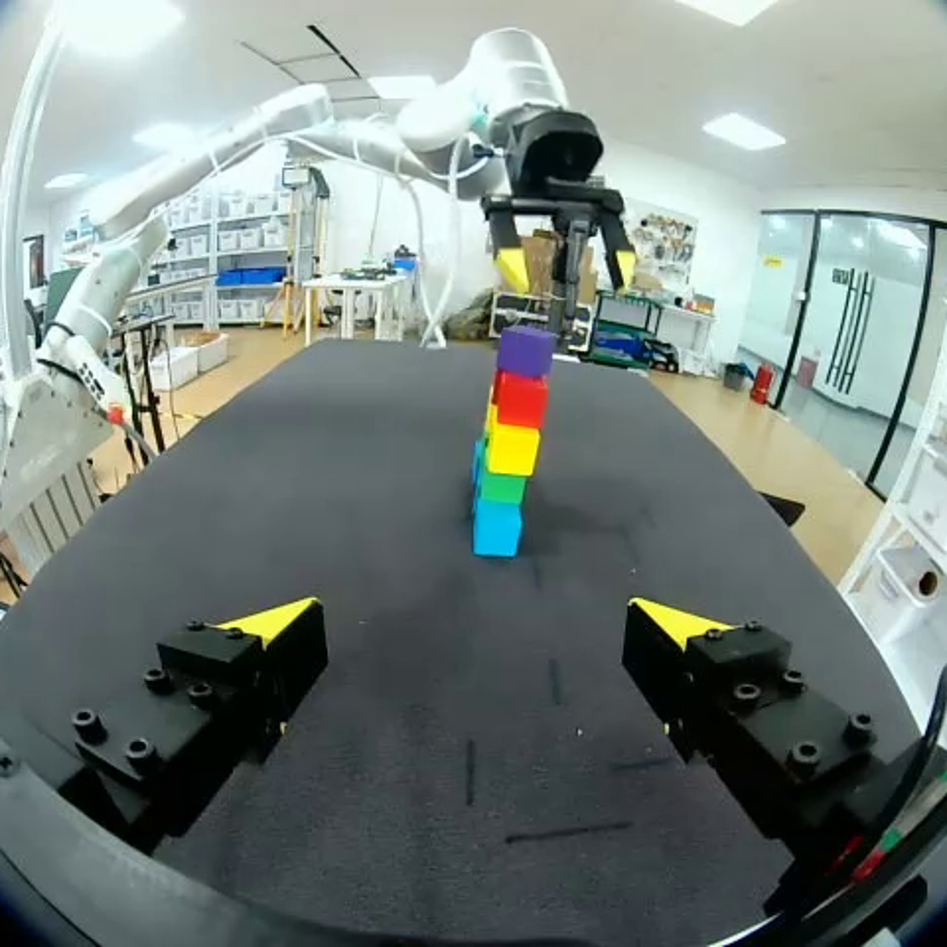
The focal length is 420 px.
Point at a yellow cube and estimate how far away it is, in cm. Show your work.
Location: (513, 444)
Opposite edges: (488, 445), (536, 455)
Apparent size = √((536 - 488)² + (455 - 445)²) = 49 px
True size ≈ 3.3 cm
Distance = focal length · true size / apparent size = 420 · 3.3 / 49 = 28.3 cm
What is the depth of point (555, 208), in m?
0.328
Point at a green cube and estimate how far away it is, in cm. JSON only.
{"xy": [502, 488], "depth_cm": 28.8}
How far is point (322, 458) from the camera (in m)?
0.383
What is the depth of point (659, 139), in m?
3.302
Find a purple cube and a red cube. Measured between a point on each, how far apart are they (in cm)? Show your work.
Purple cube: at (527, 346), depth ≈ 27.0 cm
Red cube: at (519, 395), depth ≈ 26.9 cm
Offset in the image plane ≈ 3.4 cm
Depth offset = 27.0 - 26.9 = 0.1 cm
Straight-line distance = √(offset in the image plane² + depth offset²) = √(3.4² + 0.1²) = 3.4 cm
